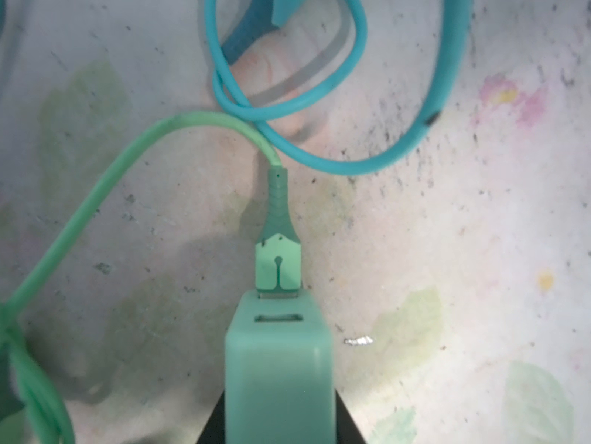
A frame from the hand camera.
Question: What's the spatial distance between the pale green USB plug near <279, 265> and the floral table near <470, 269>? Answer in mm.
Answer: Somewhere around 80 mm.

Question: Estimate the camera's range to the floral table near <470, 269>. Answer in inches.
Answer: It's roughly 4 in from the lens.

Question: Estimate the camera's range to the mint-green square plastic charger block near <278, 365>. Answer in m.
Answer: Estimated at 0.05 m.

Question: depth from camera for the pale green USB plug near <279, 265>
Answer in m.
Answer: It's 0.08 m away.

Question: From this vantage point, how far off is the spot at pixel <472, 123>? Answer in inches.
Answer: Around 4 in.

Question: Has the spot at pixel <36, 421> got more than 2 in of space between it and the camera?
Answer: Yep

